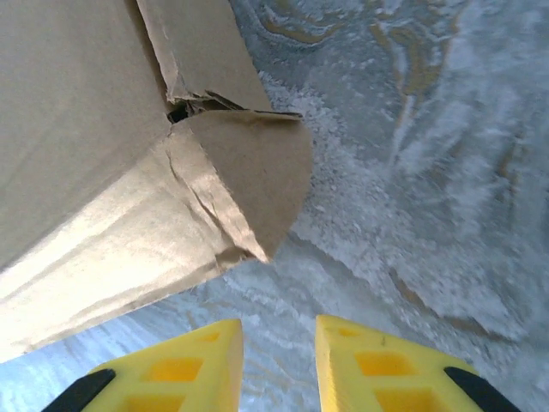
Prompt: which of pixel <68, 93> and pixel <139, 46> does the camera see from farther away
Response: pixel <68, 93>

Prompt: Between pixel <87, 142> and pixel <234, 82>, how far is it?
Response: about 5.5 centimeters

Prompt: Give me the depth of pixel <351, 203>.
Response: about 11.9 centimeters

